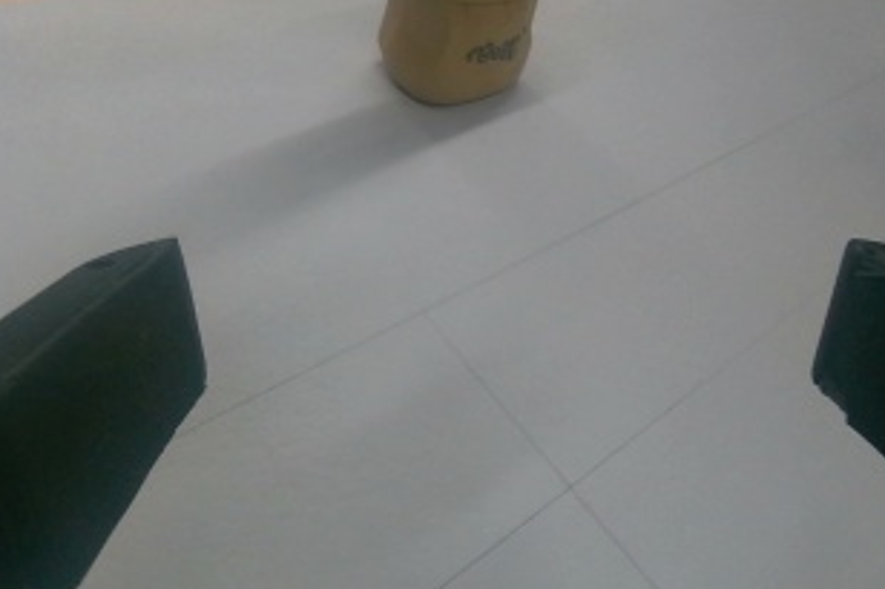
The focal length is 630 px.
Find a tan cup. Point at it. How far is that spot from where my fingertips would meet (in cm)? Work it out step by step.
Where the fingertips would meet: pixel (495, 292), depth ≈ 10.8 cm
Tan cup: pixel (458, 18), depth ≈ 30.6 cm
Ahead = object depth − fingertip depth = 30.6 − 10.8 = 19.8 cm
Right of the fingertips ≈ -1.0 cm
Down from the fingertips ≈ -14.3 cm
Distance = √(ahead² + right² + down²) = √(19.8² + (-1.0)² + (-14.3)²) = 24.4 cm
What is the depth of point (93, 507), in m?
0.066
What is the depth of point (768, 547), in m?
0.224
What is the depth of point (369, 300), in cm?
26.2
